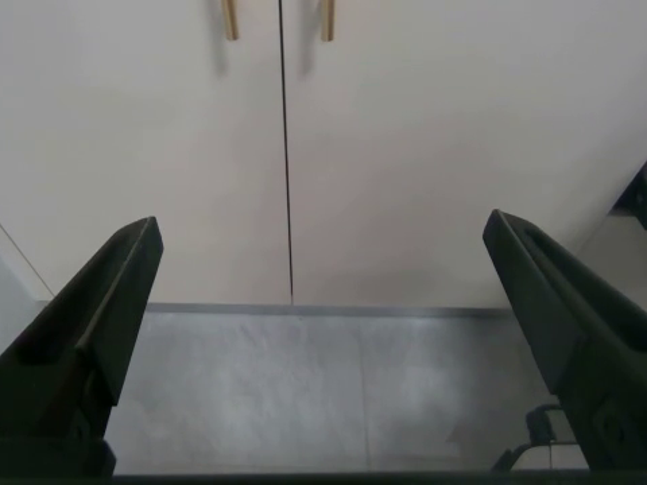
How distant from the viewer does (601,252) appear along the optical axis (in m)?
0.625

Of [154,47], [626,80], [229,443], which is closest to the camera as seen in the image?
[154,47]

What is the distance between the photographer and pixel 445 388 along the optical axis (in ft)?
2.408

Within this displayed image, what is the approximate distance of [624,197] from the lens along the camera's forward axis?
0.565 metres

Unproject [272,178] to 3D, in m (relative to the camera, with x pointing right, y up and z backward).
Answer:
(-0.058, 0.072, -0.498)

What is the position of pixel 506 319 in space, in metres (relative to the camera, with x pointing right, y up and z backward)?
(0.330, -0.141, -0.831)

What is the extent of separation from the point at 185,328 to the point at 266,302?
176mm

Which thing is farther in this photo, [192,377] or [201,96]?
[192,377]

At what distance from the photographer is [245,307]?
782 mm

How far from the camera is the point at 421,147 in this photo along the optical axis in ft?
1.568

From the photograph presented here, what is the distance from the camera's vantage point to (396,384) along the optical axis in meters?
0.731

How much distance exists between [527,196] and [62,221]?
56.4 cm

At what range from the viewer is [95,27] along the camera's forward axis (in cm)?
36.0

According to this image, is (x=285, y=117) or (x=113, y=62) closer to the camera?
(x=113, y=62)

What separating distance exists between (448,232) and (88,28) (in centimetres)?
45.2

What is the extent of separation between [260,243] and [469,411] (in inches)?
16.98

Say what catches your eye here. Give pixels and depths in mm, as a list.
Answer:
- cabinet doors (287,148): 468 mm

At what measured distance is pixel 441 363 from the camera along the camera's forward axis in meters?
0.762
